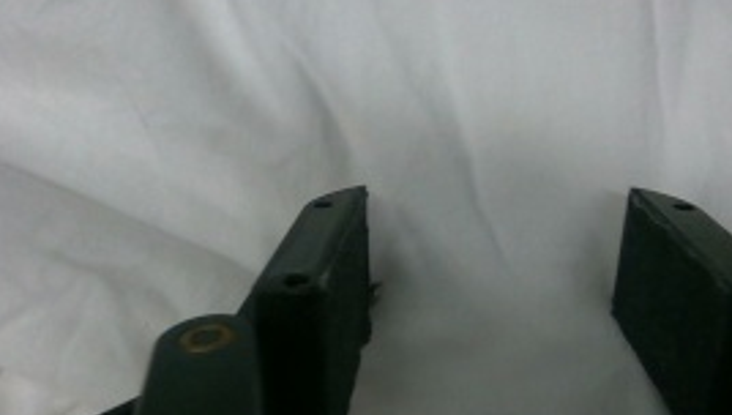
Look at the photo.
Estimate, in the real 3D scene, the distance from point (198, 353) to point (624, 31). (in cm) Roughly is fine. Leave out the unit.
13

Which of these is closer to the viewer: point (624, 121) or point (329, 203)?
point (329, 203)

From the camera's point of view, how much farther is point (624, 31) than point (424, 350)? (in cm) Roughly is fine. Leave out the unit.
3

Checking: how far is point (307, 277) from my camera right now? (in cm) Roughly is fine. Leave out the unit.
8

